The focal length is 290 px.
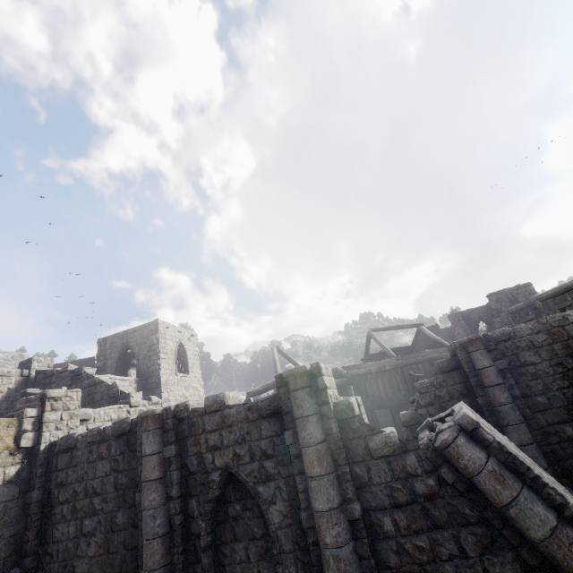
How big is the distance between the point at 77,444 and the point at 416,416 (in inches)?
465

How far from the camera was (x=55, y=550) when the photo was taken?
8469mm

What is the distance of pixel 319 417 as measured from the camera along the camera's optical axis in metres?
6.90

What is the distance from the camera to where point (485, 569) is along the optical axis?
17.7ft

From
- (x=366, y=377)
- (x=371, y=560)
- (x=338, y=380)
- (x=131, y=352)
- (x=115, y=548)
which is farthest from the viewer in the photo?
(x=131, y=352)

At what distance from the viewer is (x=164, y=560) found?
699 cm

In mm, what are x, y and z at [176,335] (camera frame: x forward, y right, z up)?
(25719, -9845, -4380)

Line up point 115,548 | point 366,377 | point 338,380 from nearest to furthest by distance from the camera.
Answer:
1. point 115,548
2. point 338,380
3. point 366,377

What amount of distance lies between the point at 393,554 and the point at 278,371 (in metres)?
17.0

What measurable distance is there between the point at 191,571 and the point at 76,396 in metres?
7.69

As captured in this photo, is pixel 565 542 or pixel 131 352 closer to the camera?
pixel 565 542

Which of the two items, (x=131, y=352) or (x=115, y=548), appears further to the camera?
(x=131, y=352)

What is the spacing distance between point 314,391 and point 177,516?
4.81 meters

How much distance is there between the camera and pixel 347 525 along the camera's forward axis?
6000mm

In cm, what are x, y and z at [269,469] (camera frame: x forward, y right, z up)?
(720, -44, -460)

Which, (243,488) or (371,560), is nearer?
(371,560)

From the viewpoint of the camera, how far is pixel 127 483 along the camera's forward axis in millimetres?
8391

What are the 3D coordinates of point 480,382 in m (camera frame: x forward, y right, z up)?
(10.23, 6.92, -3.44)

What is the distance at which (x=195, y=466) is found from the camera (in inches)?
310

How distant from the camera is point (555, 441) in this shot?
9.25 meters

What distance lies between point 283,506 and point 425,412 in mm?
6527

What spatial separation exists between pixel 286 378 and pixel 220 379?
60.2 meters

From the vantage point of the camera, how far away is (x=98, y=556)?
8.00m
